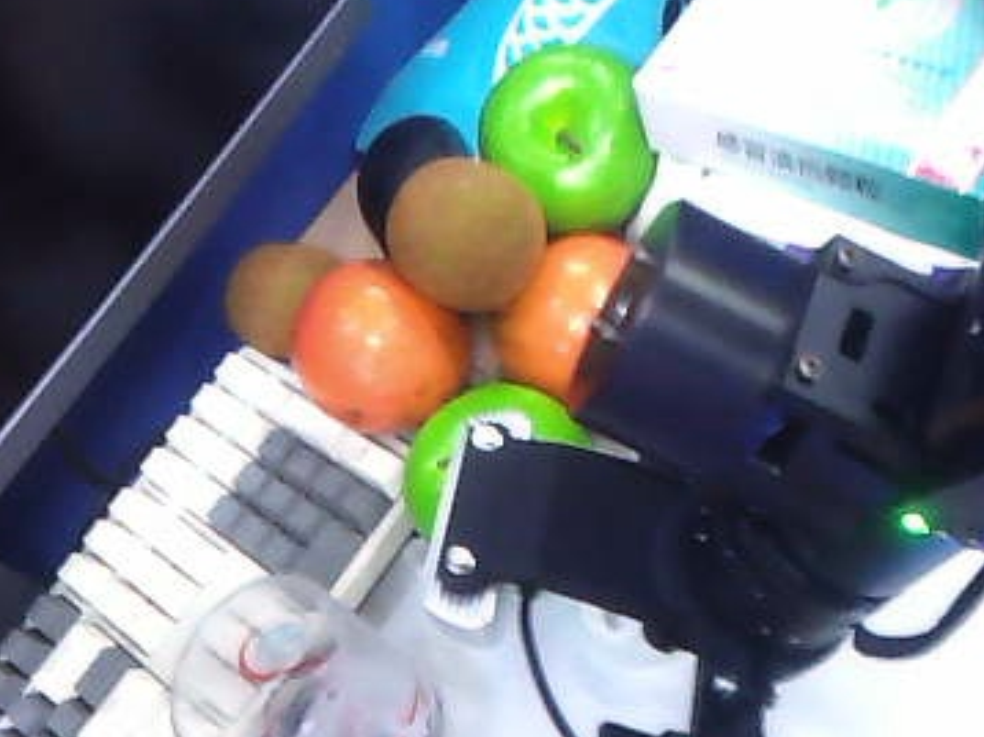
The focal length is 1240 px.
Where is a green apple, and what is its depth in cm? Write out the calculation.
Pixel: (562, 125)
Opposite edges: (541, 50), (586, 229)
Size in pixels = √((586 - 541)² + (229 - 50)²) = 185 px
Actual size ≈ 7.7 cm
Distance = focal length × actual size / size in pixels = 1240 × 7.7 / 185 = 51.6 cm
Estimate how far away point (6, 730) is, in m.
0.570
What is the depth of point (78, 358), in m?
0.468
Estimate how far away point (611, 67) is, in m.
0.528
